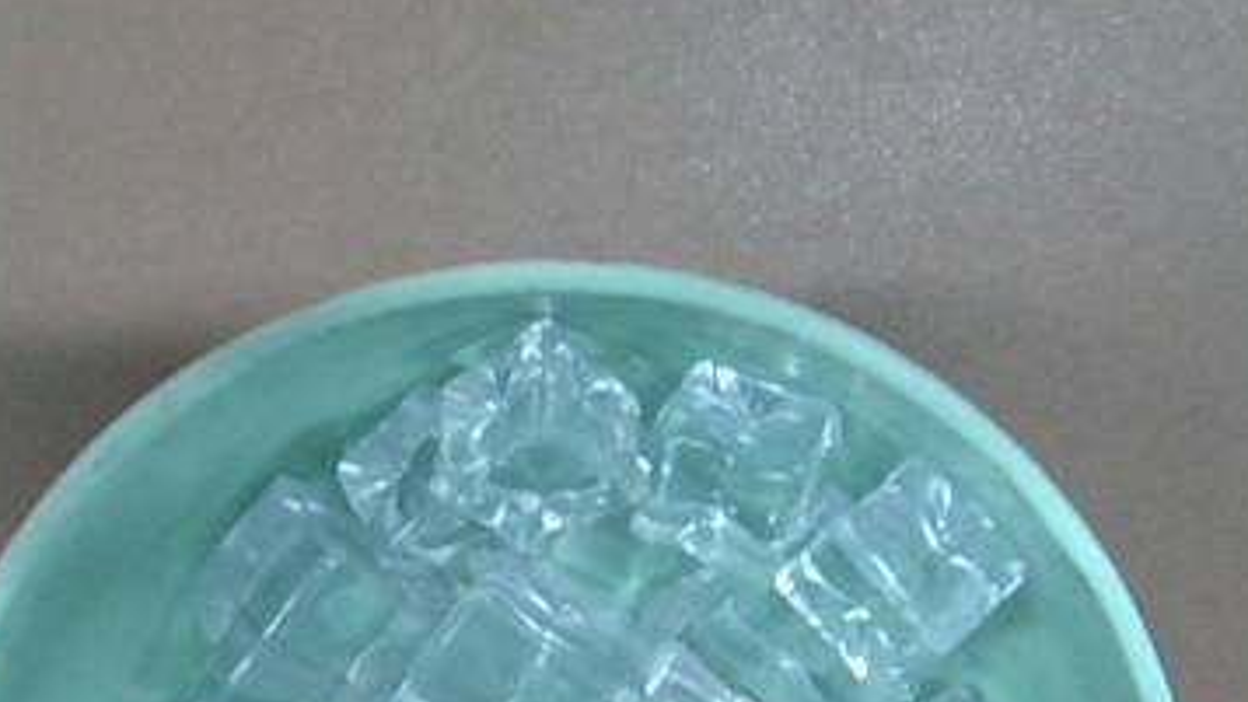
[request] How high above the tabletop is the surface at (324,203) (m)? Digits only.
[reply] 0.000
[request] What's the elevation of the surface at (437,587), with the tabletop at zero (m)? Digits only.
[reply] 0.028
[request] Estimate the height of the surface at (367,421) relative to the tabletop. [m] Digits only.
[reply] 0.029
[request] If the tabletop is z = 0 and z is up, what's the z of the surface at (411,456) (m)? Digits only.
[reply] 0.028
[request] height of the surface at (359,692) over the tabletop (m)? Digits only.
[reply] 0.028
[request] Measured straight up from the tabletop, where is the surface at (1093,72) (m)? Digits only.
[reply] 0.000
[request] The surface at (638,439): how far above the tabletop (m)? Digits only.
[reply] 0.033
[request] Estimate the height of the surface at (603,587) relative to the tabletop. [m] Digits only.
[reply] 0.029
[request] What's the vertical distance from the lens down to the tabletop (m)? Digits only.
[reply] 0.186
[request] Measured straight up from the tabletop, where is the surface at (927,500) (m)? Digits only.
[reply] 0.039
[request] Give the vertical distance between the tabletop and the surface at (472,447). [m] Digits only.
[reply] 0.031
